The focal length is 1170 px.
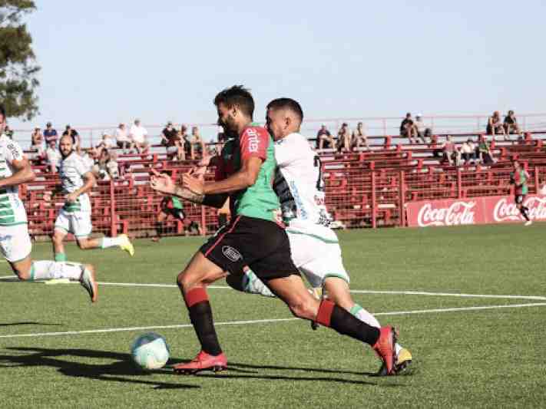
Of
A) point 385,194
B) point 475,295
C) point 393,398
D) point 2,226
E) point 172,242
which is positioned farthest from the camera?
point 385,194

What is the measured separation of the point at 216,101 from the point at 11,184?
364cm

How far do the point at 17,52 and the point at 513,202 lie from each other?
24510 millimetres

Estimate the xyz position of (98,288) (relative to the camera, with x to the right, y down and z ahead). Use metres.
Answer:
(-2.53, 1.23, 17.04)

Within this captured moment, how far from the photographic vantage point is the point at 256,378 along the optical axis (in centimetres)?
793

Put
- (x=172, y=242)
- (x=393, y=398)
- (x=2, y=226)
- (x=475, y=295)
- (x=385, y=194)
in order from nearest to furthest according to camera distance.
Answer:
(x=393, y=398) < (x=2, y=226) < (x=475, y=295) < (x=172, y=242) < (x=385, y=194)

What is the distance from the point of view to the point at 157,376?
821cm

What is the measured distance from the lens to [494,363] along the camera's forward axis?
834cm

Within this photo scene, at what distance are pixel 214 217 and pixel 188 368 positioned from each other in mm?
31094

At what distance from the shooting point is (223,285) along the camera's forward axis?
55.2 feet

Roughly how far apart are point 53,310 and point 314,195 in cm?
581

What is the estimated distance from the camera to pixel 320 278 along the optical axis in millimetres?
8550

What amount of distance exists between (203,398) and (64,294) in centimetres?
928

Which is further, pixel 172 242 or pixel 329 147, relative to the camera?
pixel 329 147

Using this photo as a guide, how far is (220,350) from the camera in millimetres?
7853

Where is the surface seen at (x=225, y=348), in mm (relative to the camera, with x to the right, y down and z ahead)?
(-386, 1171, 9521)

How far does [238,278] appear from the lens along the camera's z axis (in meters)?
8.42

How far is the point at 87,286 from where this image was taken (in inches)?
478

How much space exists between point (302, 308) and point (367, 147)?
131 ft

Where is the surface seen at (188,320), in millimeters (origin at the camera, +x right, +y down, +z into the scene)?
(-863, 1184, 11986)

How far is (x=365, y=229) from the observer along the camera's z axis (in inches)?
1538

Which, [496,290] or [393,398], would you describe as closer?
[393,398]
